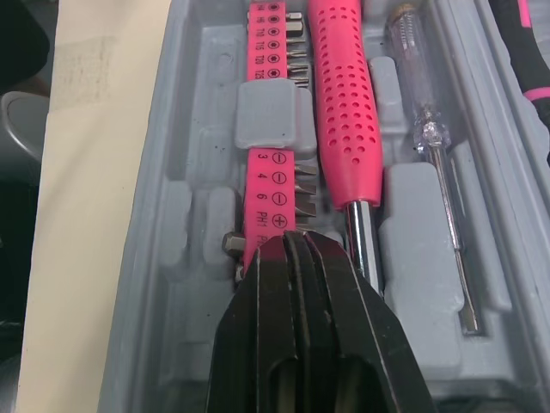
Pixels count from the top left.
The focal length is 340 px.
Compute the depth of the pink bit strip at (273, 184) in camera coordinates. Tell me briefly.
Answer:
The camera is 112 mm from the pink bit strip at (273, 184).
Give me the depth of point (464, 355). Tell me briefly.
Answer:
About 94 mm.
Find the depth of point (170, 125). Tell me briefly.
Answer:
It's roughly 122 mm from the lens.
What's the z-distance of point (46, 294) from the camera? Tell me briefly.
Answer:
Close to 130 mm.
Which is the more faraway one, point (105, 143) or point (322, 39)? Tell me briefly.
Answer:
That's point (105, 143).
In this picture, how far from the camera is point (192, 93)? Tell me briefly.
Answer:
141 mm, roughly.
